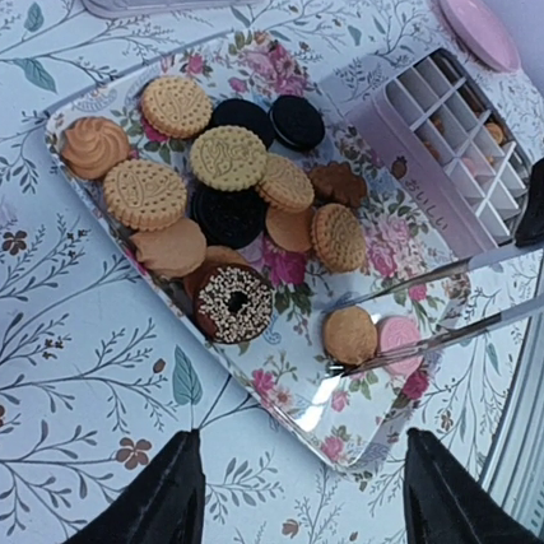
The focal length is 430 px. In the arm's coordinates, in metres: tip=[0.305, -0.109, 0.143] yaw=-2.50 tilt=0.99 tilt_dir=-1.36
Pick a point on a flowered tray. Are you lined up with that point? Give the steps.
Flowered tray: pixel (348, 419)
Where the gripper would land if lowered straight down: (159, 425)
Error right in the image ≈ 0.123 m
Error up in the image ≈ 0.004 m
Image right, in the arm's axes = (cos(yaw), sin(yaw)) = (cos(-2.50), sin(-2.50)) = (-0.801, -0.598)
Image up, in the arm's axes = (-sin(yaw), cos(yaw)) = (0.598, -0.801)
Move = error right × image right + error up × image up = 0.123 × (-0.801, -0.598) + 0.004 × (0.598, -0.801) = (-0.096, -0.077) m
Goal = tip + move = (0.305, -0.109) + (-0.096, -0.077) = (0.209, -0.186) m
Distance to move = √((-0.096)² + (-0.077)²) = 0.123 m
Lined up (within 0.02 m)? 0.123 ≥ 0.02, so no
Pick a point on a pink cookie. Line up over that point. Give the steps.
Pink cookie: pixel (399, 333)
Where the gripper would land if lowered straight down: (159, 425)
Error right in the image ≈ 0.167 m
Error up in the image ≈ 0.066 m
Image right, in the arm's axes = (cos(yaw), sin(yaw)) = (cos(-2.50), sin(-2.50)) = (-0.801, -0.598)
Image up, in the arm's axes = (-sin(yaw), cos(yaw)) = (0.598, -0.801)
Move = error right × image right + error up × image up = 0.167 × (-0.801, -0.598) + 0.066 × (0.598, -0.801) = (-0.094, -0.153) m
Goal = tip + move = (0.305, -0.109) + (-0.094, -0.153) = (0.211, -0.262) m
Distance to move = √((-0.094)² + (-0.153)²) = 0.180 m
Already lined up (within 0.02 m)? 0.180 ≥ 0.02, so no
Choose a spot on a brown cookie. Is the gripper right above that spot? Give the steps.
Brown cookie: pixel (336, 184)
Where the gripper would land if lowered straight down: (159, 425)
Error right in the image ≈ 0.109 m
Error up in the image ≈ 0.169 m
Image right, in the arm's axes = (cos(yaw), sin(yaw)) = (cos(-2.50), sin(-2.50)) = (-0.801, -0.598)
Image up, in the arm's axes = (-sin(yaw), cos(yaw)) = (0.598, -0.801)
Move = error right × image right + error up × image up = 0.109 × (-0.801, -0.598) + 0.169 × (0.598, -0.801) = (0.014, -0.201) m
Goal = tip + move = (0.305, -0.109) + (0.014, -0.201) = (0.319, -0.310) m
Distance to move = √(0.014² + (-0.201)²) = 0.201 m
Lined up (within 0.02 m)? 0.201 ≥ 0.02, so no
